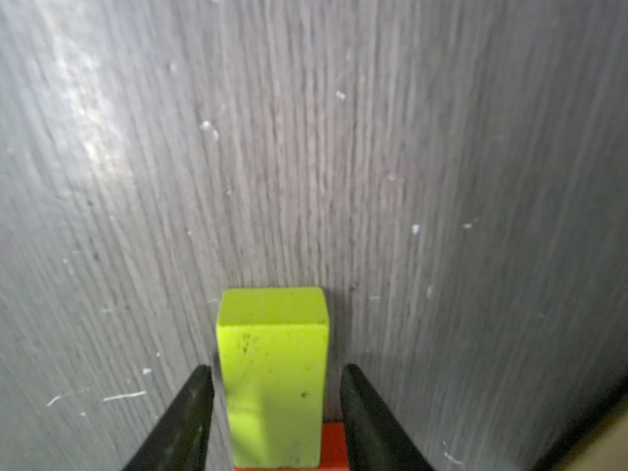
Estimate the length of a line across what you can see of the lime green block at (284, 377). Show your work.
True span ~ 2.8 cm
Edge pixels: (222, 377), (325, 377)
Apparent span = 325 - 222 = 103 px
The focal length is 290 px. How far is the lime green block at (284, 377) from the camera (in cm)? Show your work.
Distance from the camera = focal length * true span / apparent span = 290 * 2.8 / 103 = 7.9 cm
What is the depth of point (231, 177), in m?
0.07
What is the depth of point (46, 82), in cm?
6.5
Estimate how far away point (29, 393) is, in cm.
10.4
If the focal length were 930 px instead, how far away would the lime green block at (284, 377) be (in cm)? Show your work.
Distance from the camera = focal length * true span / apparent span = 930 * 2.8 / 103 = 25.3 cm
